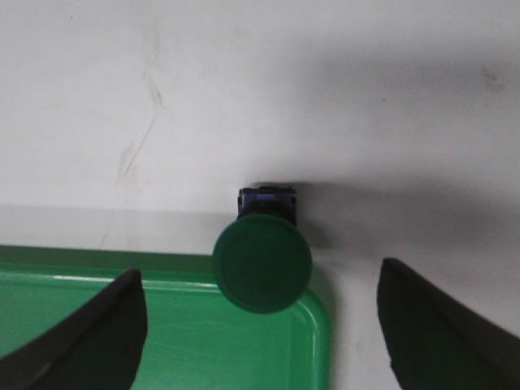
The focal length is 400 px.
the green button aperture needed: 4 centimeters.
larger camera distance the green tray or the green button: The green tray.
